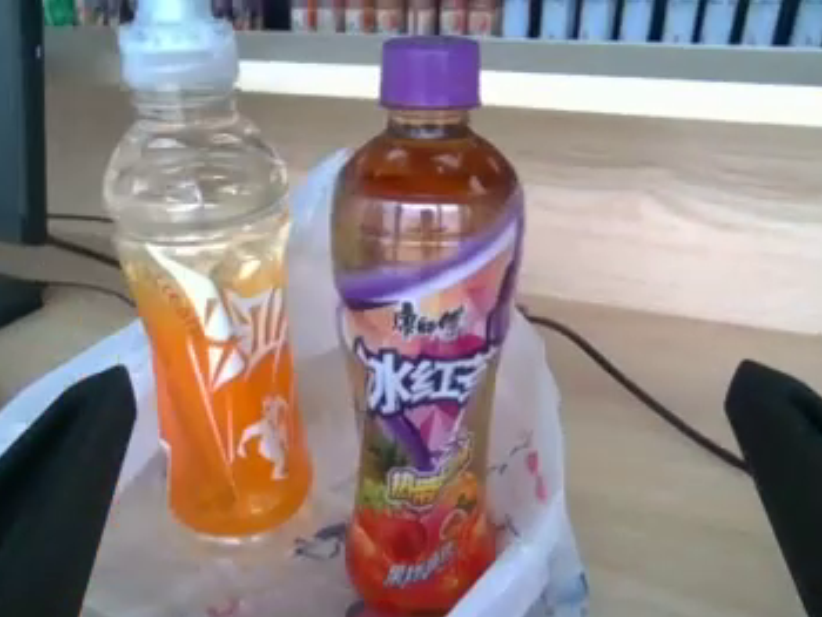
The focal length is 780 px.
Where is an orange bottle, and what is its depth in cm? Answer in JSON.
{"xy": [207, 327], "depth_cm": 28.6}
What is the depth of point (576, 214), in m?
0.541
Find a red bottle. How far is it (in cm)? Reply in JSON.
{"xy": [426, 350], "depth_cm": 24.8}
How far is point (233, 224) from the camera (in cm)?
26.9
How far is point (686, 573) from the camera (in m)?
0.344
